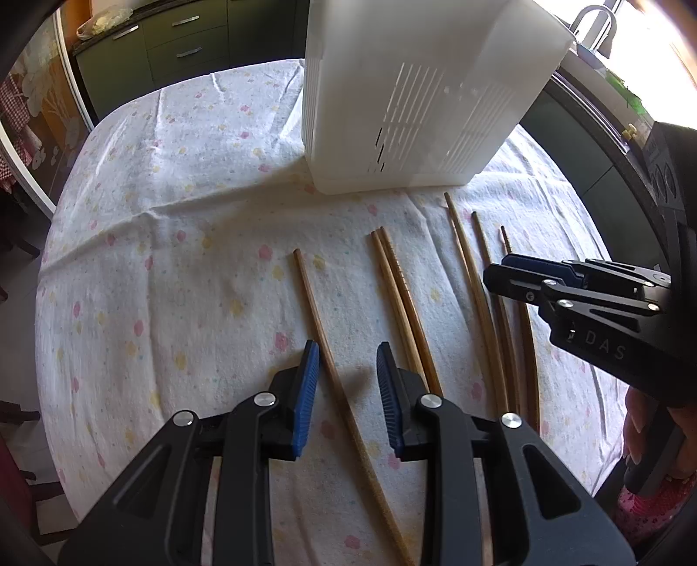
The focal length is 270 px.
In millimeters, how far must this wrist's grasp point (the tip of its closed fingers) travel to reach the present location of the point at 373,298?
34

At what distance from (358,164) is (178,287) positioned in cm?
12.3

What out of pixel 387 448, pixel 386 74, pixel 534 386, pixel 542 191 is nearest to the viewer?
pixel 386 74

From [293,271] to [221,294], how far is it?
0.133 feet

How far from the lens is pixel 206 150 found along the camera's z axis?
16.7 centimetres

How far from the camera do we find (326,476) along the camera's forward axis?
0.343 ft

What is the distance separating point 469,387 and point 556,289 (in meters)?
0.072

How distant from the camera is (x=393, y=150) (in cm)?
13.9

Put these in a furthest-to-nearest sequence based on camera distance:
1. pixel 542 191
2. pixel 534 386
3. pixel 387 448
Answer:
1. pixel 542 191
2. pixel 534 386
3. pixel 387 448

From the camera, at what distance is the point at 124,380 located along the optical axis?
0.333ft

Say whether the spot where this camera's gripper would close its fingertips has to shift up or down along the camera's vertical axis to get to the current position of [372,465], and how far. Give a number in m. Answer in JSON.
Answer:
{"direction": "down", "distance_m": 0.054}

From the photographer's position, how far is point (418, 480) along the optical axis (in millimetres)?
109

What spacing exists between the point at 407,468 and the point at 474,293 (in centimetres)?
11.0

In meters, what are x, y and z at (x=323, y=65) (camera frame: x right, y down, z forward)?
(-0.010, -0.092, 0.085)

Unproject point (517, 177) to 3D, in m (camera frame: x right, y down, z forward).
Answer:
(0.174, -0.110, 0.217)

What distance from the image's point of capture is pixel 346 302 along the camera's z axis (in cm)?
14.0

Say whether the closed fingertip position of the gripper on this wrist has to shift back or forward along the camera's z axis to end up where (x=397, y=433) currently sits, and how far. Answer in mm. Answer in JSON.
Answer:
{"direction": "back", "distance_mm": 63}

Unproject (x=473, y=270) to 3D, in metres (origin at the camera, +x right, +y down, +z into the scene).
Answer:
(0.082, -0.010, 0.159)

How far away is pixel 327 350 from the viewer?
5.09 inches

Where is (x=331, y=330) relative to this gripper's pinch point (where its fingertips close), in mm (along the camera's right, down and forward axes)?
(-7, -12, 3)

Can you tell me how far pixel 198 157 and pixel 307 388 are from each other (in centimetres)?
18.1

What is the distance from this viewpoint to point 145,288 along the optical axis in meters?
0.123

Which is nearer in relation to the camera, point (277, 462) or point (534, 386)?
point (277, 462)

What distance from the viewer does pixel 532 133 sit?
0.450m

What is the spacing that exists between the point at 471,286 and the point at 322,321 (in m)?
0.095

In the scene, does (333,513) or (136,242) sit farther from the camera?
(136,242)

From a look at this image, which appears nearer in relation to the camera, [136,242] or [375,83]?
[375,83]
